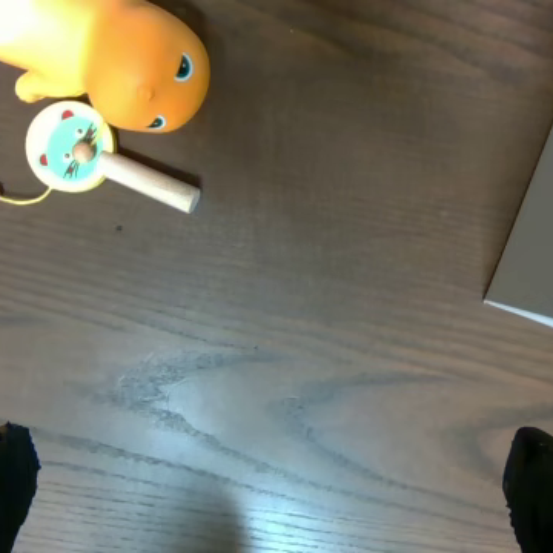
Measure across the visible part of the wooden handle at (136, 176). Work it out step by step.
Physical size ≈ 5.8 cm
Edge pixels: (99, 160), (195, 202)
Size in pixels = sqrt((195 - 99)^2 + (202 - 160)^2) = 105 px
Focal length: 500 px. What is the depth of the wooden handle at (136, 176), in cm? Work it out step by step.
Depth = focal length * physical size / size in pixels = 500 * 5.8 / 105 = 27.6 cm
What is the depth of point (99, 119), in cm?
27.6
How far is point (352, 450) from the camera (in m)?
0.309
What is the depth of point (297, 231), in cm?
29.6
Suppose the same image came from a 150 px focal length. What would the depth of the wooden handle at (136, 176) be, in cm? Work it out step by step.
Depth = focal length * physical size / size in pixels = 150 * 5.8 / 105 = 8.3 cm
